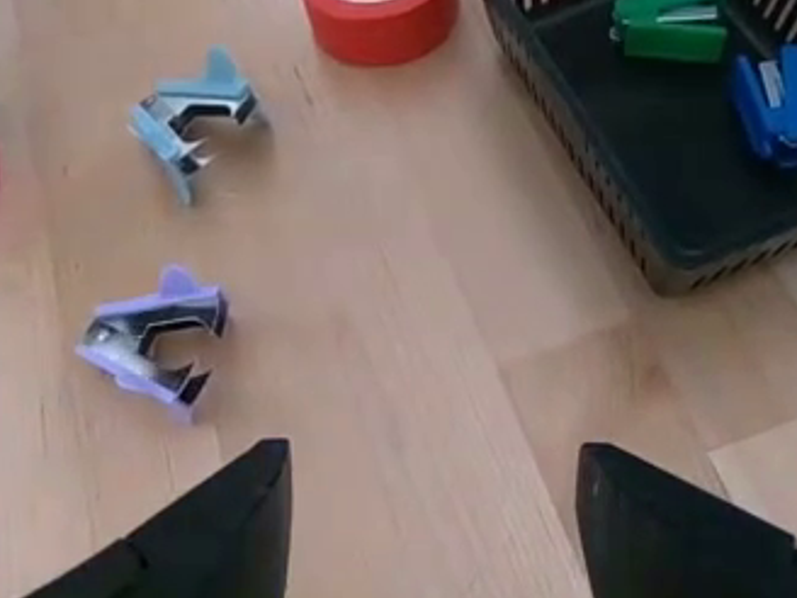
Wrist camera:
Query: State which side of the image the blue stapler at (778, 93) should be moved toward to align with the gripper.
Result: left
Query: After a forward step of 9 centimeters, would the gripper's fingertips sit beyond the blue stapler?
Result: no
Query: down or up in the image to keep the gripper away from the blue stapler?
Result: down
